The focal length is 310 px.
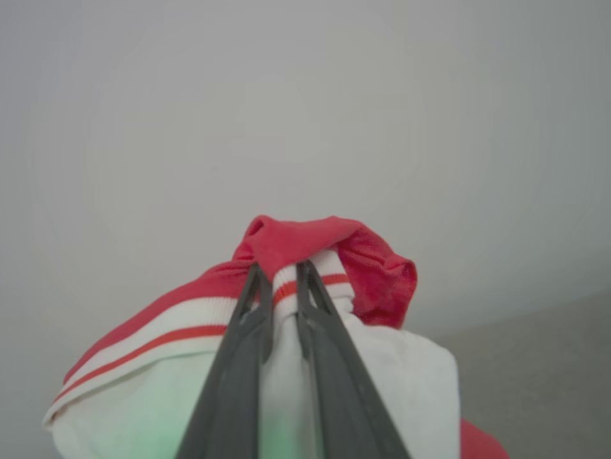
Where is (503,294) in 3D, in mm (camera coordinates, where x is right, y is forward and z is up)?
(391, 638, -129)

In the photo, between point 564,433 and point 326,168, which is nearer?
point 564,433

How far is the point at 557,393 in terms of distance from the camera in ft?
1.244

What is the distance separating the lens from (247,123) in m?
0.460

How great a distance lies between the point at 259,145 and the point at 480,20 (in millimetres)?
362

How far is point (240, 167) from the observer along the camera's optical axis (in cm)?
48.4

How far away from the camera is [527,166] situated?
1.738ft

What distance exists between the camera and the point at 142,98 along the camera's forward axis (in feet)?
1.415

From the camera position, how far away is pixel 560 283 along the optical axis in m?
0.636

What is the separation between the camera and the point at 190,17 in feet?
1.325

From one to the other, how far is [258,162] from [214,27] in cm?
19.5

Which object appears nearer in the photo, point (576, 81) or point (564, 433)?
point (564, 433)

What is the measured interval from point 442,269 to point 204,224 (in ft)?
1.442

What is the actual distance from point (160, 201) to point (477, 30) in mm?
535

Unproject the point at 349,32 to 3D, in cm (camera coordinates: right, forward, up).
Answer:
(6.1, 43.0, 27.6)

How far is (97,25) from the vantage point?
39.4 centimetres

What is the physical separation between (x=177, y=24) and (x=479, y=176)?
1.702ft

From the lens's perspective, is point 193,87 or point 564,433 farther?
point 193,87

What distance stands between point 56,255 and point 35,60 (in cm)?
29.0

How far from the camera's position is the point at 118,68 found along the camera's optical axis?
0.415m

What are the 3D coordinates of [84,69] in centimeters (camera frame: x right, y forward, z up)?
(-31.3, 40.8, 22.7)
